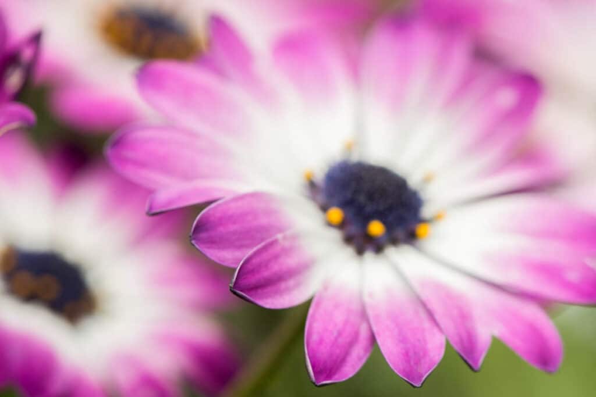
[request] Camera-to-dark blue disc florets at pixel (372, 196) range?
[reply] The camera is 140 mm from the dark blue disc florets at pixel (372, 196).
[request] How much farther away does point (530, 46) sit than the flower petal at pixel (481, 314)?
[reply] 59 mm farther.
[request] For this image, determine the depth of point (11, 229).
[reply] Point (11, 229) sits about 158 mm away.
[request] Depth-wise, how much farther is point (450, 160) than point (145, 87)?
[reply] 21 mm more distance.
